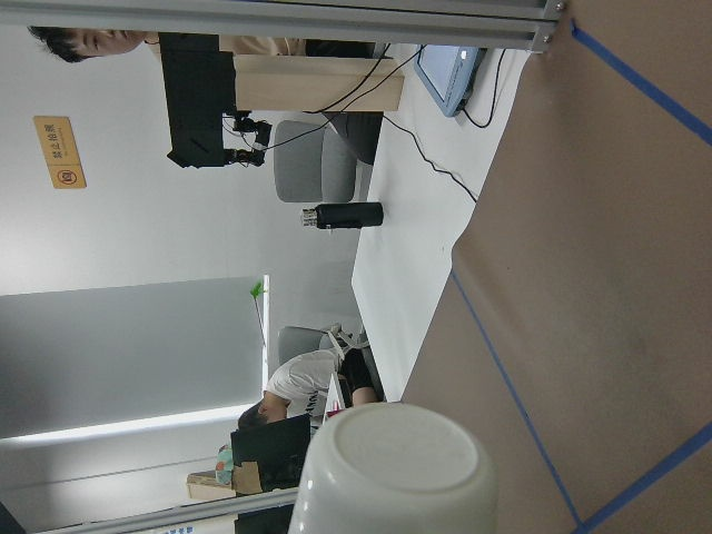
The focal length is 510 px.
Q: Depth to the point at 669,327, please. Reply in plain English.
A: The depth is 43.3 cm.
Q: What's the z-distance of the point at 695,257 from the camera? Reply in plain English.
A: Close to 40.4 cm.
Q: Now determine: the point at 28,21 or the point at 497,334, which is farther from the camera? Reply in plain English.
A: My answer is the point at 497,334.
